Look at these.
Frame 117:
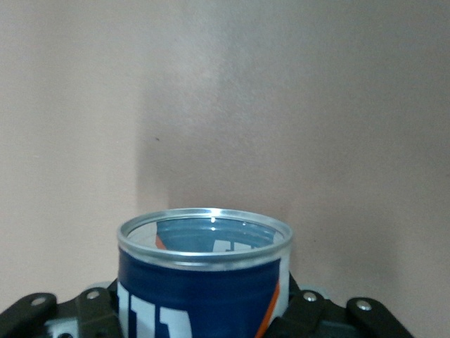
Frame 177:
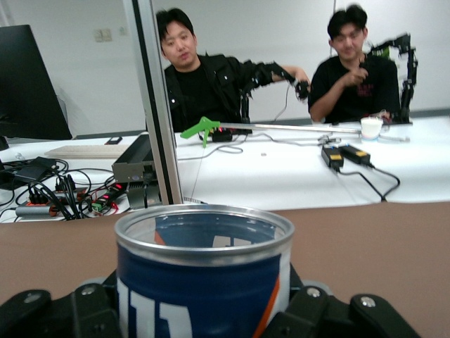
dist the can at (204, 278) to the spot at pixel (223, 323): 17 mm
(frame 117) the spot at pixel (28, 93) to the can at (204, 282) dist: 192 mm
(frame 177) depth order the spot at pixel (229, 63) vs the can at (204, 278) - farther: the spot at pixel (229, 63)
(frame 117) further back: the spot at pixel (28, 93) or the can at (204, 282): the spot at pixel (28, 93)
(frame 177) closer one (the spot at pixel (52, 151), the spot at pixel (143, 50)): the spot at pixel (143, 50)
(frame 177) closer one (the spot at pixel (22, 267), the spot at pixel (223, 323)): the spot at pixel (223, 323)
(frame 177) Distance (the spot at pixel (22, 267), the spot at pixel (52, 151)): 741 mm
